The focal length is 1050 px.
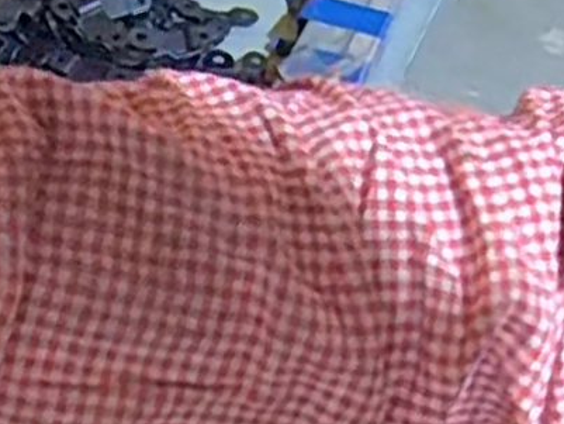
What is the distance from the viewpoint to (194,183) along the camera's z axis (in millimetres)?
254

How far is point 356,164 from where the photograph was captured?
28.4 centimetres

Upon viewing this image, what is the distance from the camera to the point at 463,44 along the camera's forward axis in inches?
68.17

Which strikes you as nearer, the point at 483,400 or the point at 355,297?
the point at 355,297

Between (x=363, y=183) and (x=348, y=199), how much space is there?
0.037 feet

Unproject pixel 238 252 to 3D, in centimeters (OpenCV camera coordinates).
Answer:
(-1.1, 1.0, 25.9)

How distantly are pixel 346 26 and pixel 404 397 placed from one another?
0.169 metres

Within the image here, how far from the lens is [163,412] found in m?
0.268

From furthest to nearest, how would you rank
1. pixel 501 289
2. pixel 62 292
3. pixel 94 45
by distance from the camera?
pixel 94 45
pixel 501 289
pixel 62 292

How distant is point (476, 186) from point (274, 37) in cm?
16.5

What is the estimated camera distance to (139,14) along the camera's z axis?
0.414 meters

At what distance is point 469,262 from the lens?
285 mm

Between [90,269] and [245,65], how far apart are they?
6.78 inches

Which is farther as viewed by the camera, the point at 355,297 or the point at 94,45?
the point at 94,45

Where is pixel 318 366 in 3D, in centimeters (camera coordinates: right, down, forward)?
(0.9, 3.9, 27.0)

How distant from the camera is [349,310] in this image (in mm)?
271

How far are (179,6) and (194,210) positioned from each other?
191 millimetres

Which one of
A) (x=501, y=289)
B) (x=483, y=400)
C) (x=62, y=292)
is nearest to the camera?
(x=62, y=292)

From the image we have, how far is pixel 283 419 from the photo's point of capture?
281mm

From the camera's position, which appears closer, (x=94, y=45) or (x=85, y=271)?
(x=85, y=271)

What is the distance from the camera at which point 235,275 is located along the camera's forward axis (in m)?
0.264

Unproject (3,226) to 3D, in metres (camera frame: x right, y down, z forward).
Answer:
(-0.063, 0.003, 0.235)

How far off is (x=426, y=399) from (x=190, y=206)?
0.272ft
